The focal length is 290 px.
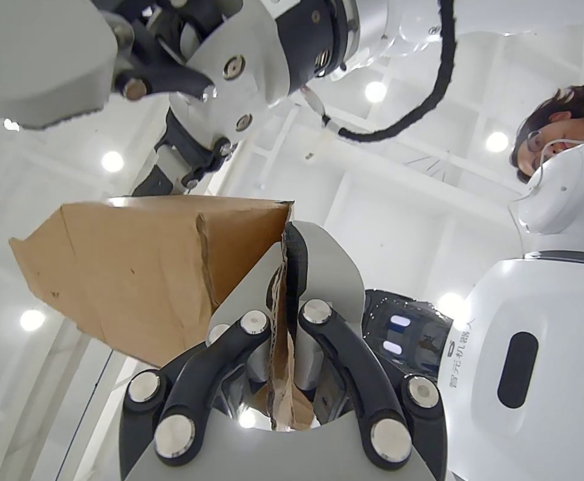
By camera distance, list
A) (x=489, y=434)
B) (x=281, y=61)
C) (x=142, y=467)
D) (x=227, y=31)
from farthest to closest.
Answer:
(x=489, y=434) > (x=281, y=61) > (x=227, y=31) > (x=142, y=467)

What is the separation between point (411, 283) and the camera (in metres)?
3.24

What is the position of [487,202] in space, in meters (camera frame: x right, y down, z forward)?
(2.137, -0.413, 3.043)

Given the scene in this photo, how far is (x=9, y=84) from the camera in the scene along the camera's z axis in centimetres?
6.3

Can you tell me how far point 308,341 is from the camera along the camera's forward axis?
0.282 ft

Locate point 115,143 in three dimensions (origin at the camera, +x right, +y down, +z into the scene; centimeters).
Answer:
(-199.5, -109.1, 327.9)

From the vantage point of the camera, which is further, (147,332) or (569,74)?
(569,74)

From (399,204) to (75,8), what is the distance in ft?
11.55

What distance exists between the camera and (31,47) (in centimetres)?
6.4

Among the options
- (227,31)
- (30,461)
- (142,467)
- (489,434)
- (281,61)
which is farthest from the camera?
(30,461)

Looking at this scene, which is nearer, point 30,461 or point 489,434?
point 489,434

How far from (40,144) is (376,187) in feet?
12.78

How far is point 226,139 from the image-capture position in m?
0.15

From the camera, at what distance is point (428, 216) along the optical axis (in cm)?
326.7

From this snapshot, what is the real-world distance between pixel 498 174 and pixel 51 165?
504.9 centimetres

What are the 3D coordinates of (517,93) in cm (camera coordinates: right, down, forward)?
(276.2, -180.3, 328.2)

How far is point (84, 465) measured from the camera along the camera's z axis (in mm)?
3072

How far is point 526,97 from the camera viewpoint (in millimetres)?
3264

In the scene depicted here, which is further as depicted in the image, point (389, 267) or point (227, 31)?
point (389, 267)

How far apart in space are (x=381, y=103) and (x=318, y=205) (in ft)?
4.92

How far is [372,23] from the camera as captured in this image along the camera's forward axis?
147mm

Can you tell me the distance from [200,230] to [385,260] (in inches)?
133.06

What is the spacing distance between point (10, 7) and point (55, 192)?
4.03 meters
